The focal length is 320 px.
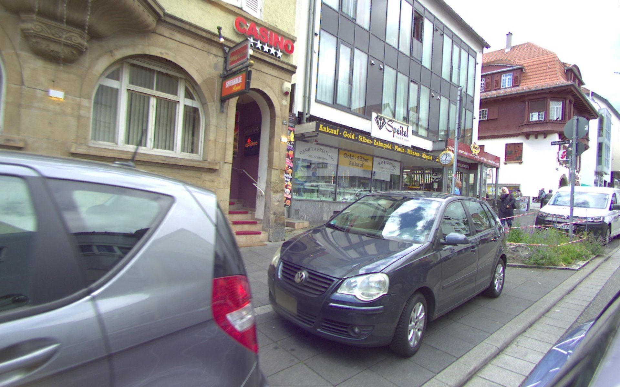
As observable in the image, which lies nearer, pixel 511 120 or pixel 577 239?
pixel 577 239

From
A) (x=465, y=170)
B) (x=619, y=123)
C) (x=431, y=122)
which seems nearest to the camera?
(x=431, y=122)

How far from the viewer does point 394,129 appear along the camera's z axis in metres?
13.7

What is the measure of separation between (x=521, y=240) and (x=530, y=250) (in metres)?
0.80

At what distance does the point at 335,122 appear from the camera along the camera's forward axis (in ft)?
41.4

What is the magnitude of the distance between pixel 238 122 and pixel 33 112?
472 centimetres

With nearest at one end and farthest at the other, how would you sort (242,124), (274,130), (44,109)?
1. (44,109)
2. (274,130)
3. (242,124)

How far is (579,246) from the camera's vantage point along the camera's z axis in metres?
7.51

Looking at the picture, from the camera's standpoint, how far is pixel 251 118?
8.71 meters

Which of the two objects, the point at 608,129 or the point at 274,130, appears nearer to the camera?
the point at 274,130

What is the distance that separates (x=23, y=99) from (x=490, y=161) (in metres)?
22.4

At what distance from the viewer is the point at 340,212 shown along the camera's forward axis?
4.24m

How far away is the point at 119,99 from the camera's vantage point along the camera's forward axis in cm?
570

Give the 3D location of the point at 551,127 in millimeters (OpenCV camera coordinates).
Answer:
(19109, -4682, 24979)

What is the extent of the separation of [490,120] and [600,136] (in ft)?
56.1

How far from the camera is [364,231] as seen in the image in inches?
188

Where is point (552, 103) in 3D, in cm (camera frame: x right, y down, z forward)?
(1952, -661, 2532)

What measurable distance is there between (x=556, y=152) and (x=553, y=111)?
10.4 ft

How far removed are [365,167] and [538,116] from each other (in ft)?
67.6

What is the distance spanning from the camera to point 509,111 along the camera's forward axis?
89.9 ft

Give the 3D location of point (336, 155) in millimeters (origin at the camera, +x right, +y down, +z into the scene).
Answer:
(1268, -1376, 13237)

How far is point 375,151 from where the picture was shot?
46.4 feet

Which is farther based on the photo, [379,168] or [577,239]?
[379,168]
